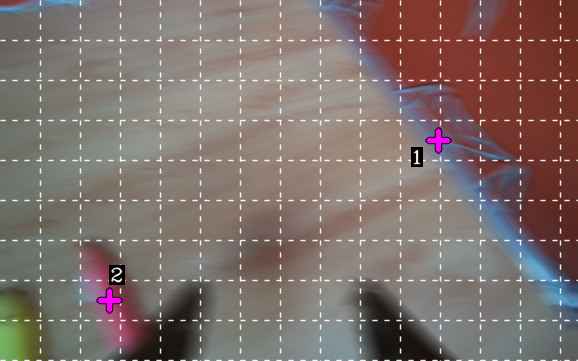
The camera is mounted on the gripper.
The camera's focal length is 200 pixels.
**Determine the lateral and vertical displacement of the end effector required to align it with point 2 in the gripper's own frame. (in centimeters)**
13 centimetres left; 6 centimetres down

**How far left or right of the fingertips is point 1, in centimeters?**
25 centimetres right

